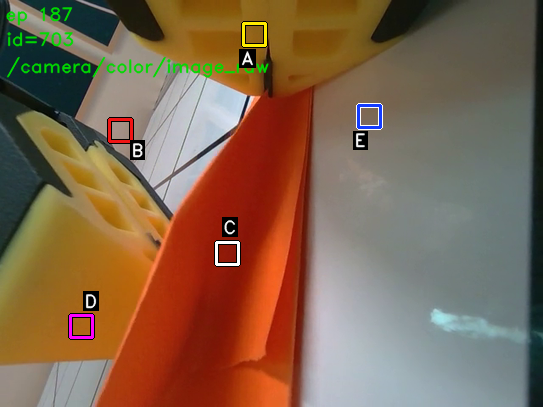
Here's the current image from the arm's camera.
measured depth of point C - 0.078 meters
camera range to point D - 0.064 meters
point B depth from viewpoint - 0.593 meters
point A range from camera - 0.062 meters
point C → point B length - 0.593 meters
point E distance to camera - 0.063 meters
